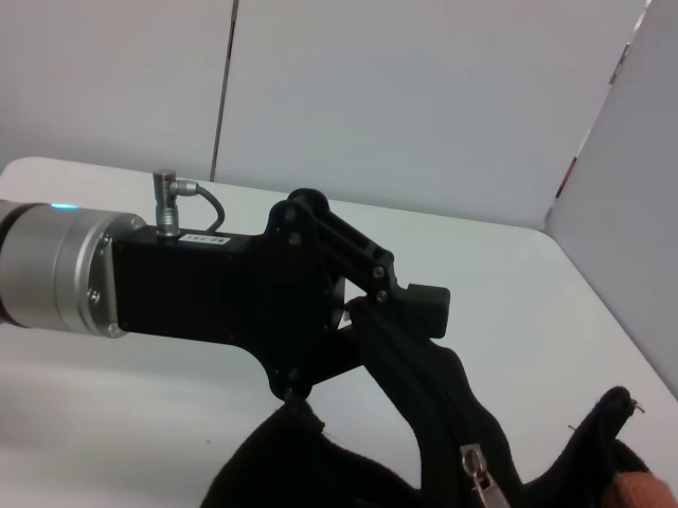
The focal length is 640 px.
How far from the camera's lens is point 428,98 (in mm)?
678

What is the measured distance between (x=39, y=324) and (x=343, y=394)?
0.24m

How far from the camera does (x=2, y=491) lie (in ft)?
1.12

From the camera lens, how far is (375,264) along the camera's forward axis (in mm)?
249

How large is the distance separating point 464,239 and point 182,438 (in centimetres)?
41.9

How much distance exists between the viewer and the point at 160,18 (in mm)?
597

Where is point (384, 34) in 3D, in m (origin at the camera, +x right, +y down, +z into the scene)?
(0.037, -0.218, 0.633)

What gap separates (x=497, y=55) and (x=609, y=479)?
0.54m

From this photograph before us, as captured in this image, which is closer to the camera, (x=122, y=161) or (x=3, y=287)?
(x=3, y=287)

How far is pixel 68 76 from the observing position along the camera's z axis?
61.6cm

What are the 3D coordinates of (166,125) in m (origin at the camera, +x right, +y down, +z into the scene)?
(-0.183, -0.133, 0.657)

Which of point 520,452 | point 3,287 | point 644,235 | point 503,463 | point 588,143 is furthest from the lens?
point 588,143

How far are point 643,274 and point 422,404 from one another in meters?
0.49

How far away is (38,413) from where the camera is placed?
387 millimetres

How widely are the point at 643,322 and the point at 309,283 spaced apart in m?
0.47

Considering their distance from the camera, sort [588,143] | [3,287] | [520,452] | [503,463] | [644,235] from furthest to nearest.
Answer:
1. [588,143]
2. [644,235]
3. [520,452]
4. [3,287]
5. [503,463]

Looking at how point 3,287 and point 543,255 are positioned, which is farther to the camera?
point 543,255

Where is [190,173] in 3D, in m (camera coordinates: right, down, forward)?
(-0.167, -0.089, 0.690)

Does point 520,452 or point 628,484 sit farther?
point 520,452

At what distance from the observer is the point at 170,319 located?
27.2 centimetres

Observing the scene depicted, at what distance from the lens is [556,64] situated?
2.213 ft

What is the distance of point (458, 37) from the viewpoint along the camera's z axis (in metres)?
0.65

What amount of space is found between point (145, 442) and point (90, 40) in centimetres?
39.5
